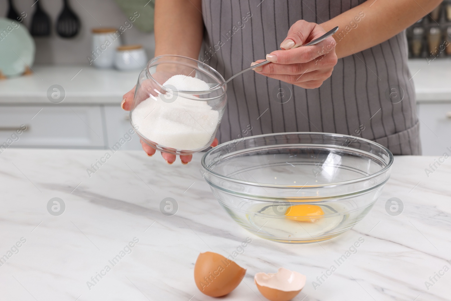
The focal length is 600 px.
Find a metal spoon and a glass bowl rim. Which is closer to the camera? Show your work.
Metal spoon: at (218, 85), depth ≈ 72.5 cm
Glass bowl rim: at (301, 187), depth ≈ 63.2 cm
Depths: 63.2 < 72.5
Closer: glass bowl rim
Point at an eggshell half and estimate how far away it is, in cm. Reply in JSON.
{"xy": [217, 274], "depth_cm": 60.3}
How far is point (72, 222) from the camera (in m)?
0.749
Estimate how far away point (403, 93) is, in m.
0.976
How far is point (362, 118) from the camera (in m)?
0.973
